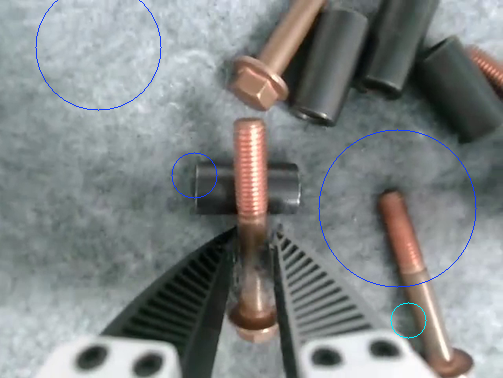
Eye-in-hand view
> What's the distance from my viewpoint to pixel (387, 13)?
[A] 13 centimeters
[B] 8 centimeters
A
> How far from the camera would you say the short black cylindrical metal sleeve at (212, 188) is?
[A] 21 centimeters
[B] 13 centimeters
B
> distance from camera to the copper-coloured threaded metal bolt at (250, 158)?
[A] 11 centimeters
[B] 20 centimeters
A
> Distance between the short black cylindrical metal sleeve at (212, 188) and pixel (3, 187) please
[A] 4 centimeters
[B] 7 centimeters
B
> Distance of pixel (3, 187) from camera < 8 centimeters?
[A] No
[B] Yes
A
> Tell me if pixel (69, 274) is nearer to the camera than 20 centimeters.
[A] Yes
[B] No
A
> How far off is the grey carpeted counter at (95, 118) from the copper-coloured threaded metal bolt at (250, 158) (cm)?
6 centimeters.
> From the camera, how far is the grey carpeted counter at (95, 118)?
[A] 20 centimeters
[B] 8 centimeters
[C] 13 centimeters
C
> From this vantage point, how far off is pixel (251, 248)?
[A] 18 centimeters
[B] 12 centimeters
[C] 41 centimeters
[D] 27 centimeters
B
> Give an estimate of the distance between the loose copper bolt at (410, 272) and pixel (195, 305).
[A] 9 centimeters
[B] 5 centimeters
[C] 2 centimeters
A
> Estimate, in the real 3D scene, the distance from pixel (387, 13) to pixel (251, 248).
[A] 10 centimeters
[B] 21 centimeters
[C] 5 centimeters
A
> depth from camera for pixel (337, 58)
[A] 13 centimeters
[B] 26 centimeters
A
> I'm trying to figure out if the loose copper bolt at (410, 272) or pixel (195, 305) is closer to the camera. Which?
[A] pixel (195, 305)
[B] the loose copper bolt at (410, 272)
A
